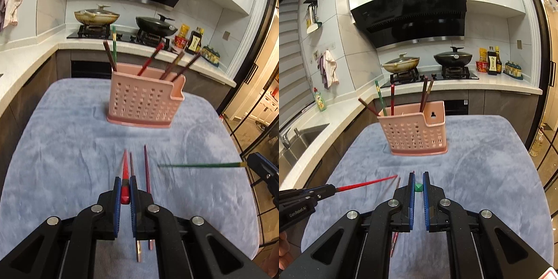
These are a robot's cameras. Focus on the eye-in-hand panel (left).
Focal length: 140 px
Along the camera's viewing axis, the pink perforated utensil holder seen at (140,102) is 33.5 centimetres out.
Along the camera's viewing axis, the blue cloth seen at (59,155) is 28.3 centimetres out.
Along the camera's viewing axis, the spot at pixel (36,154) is 26.6 centimetres out.
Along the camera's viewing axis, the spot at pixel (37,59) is 41.6 centimetres out.
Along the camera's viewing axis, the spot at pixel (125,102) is 33.6 centimetres out.
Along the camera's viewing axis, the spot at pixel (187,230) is 6.6 centimetres out.
